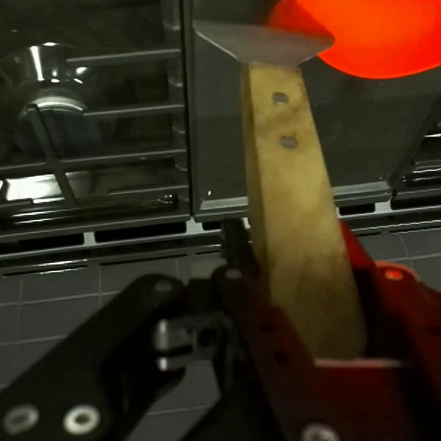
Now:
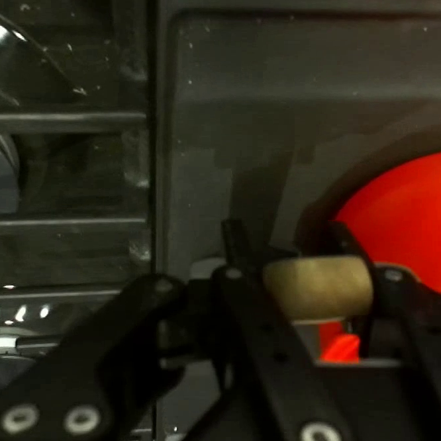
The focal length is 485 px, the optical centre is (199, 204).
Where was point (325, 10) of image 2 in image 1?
out of view
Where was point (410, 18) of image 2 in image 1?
out of view
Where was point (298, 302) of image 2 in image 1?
moved
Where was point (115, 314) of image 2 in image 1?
on the gripper
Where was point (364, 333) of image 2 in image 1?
on the gripper
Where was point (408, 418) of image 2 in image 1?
on the gripper
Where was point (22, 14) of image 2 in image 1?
out of view
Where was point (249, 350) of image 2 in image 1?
on the gripper
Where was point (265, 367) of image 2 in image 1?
on the gripper
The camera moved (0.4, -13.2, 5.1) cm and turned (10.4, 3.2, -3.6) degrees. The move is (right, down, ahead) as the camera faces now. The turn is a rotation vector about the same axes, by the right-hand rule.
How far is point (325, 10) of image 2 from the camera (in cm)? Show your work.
In image 1: out of view, so can't triangulate
Estimated depth: about 16.8 cm
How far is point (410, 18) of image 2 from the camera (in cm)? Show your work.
In image 1: out of view, so can't triangulate
Estimated depth: about 17.7 cm
